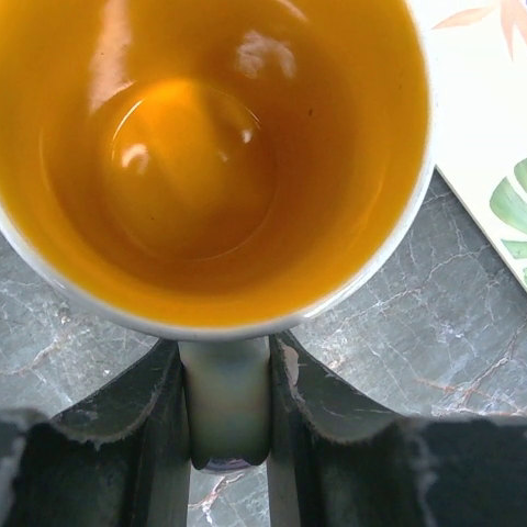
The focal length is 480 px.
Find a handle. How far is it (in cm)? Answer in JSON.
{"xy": [225, 365], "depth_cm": 10.5}
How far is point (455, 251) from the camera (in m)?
0.220
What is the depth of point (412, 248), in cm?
21.7
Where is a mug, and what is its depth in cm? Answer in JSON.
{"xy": [197, 134], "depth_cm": 15.7}
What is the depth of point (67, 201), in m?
0.113
